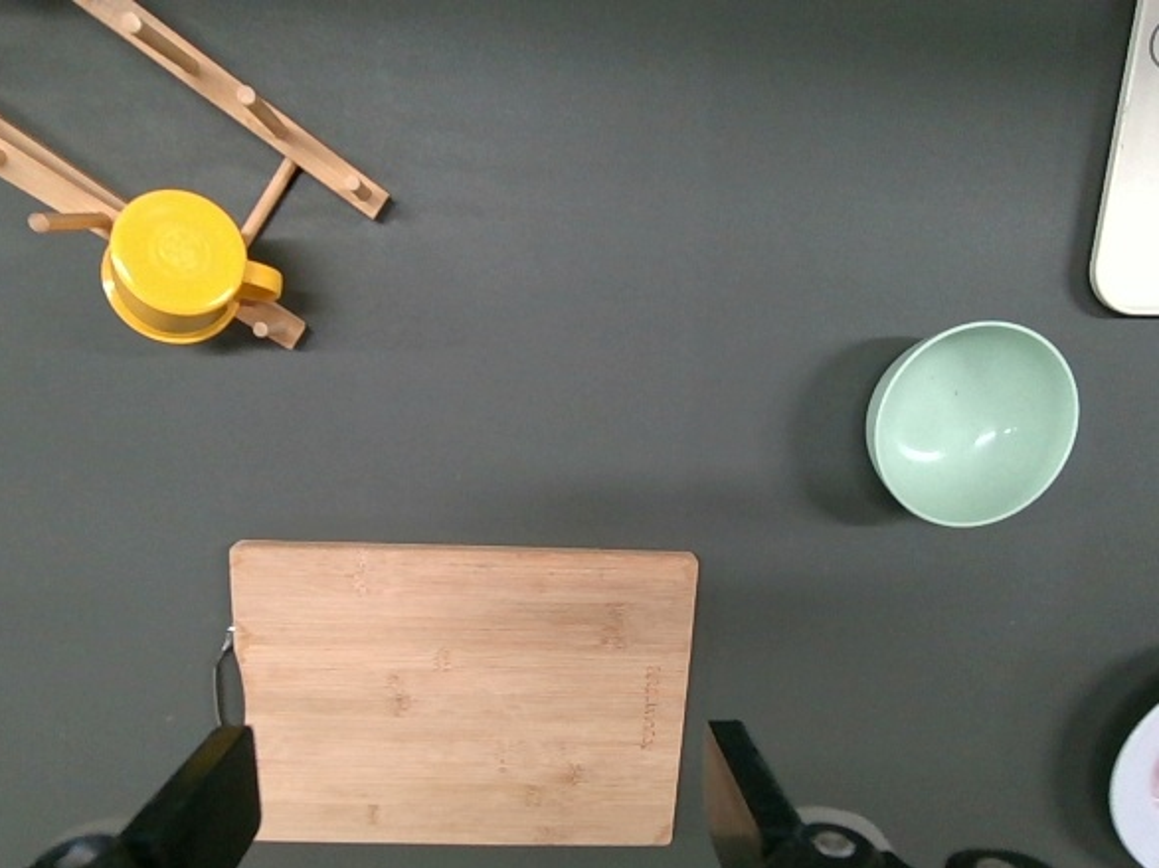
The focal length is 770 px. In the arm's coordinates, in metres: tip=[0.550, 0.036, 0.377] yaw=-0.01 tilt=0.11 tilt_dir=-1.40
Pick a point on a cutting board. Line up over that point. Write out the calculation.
Cutting board: at (463, 693)
Where the gripper would land: (506, 463)
Error right in the image ~ -0.035 m
Error up in the image ~ -0.170 m
Image right, in the arm's axes = (cos(yaw), sin(yaw)) = (cos(-0.01), sin(-0.01)) = (1.000, -0.010)
Image up, in the arm's axes = (-sin(yaw), cos(yaw)) = (0.010, 1.000)
Move = error right * image right + error up * image up = -0.035 * (1.000, -0.010) + (-0.170) * (0.010, 1.000) = (-0.037, -0.170) m
New position = tip + move = (0.550, 0.036) + (-0.037, -0.170) = (0.513, -0.134) m
Length of the move = sqrt((-0.037)**2 + (-0.170)**2) = 0.174 m
Lined up already (within 0.02 m)? 0.174 >= 0.02, so no
